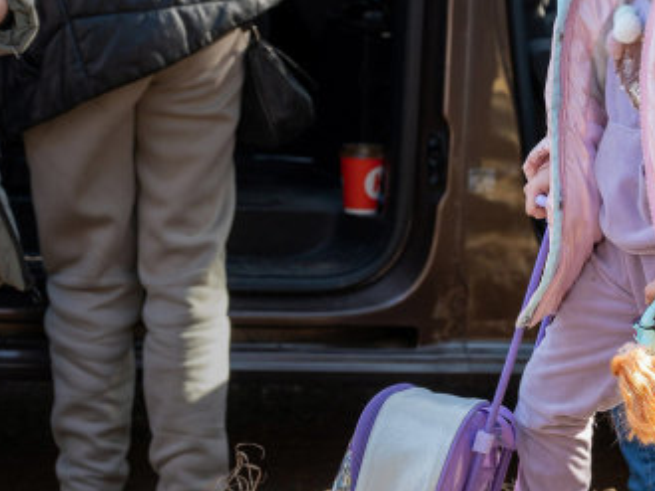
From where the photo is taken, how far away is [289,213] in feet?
13.8

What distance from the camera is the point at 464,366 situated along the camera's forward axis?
3884mm

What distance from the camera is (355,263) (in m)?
3.98

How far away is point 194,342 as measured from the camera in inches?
145

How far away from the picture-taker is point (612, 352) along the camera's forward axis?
113 inches

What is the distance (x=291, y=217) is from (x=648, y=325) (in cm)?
162

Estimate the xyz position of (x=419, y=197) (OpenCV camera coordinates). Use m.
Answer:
(0.18, -0.09, 3.87)

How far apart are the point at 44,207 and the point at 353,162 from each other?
29.1 inches

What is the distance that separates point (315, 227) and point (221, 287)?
512mm

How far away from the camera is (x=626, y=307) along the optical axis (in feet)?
9.41

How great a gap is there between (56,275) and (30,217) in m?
0.56

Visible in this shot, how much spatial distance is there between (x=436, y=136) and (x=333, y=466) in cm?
87

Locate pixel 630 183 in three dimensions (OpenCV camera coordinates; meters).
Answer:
(0.43, -0.09, 2.81)

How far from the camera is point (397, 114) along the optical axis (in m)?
3.91

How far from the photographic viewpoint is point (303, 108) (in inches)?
147

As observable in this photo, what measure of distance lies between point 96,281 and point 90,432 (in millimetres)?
283

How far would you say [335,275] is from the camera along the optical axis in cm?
395

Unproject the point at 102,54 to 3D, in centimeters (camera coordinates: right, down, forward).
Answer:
(-40, -34, 350)
